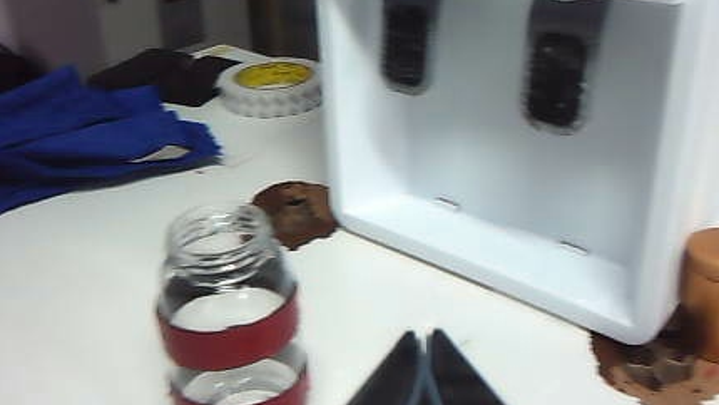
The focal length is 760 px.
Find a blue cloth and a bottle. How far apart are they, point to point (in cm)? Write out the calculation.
Blue cloth: at (52, 136), depth ≈ 64.4 cm
Bottle: at (226, 302), depth ≈ 31.8 cm
Difference in the image plane ≈ 23.6 cm
Depth difference = 64.4 - 31.8 = 32.6 cm
Distance = √(difference in the image plane² + depth difference²) = √(23.6² + 32.6²) = 40.2 cm
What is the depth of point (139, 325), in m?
0.46
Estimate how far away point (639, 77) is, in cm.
40.0
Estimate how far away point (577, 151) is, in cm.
45.1
